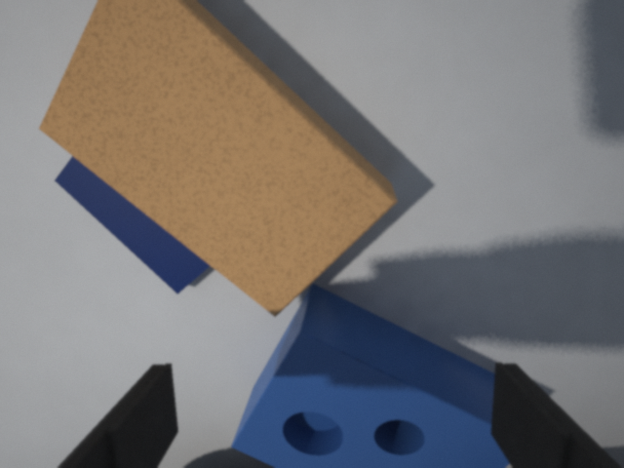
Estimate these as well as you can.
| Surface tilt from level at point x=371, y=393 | 0° |
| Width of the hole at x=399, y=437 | 1.9 cm |
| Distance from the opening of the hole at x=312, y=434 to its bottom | 1.2 cm |
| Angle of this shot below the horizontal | 67° |
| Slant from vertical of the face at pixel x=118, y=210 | 90° |
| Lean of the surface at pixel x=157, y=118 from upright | 90° |
